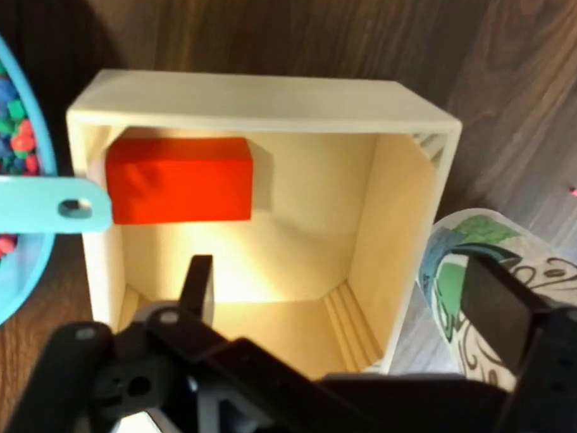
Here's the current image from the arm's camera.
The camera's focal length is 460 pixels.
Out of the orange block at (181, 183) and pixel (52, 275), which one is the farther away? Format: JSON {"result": "pixel (52, 275)"}
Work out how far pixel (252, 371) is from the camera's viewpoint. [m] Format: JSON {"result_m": 0.088}
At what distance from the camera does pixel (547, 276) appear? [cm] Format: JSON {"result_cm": 19.9}
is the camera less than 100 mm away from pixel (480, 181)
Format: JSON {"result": false}
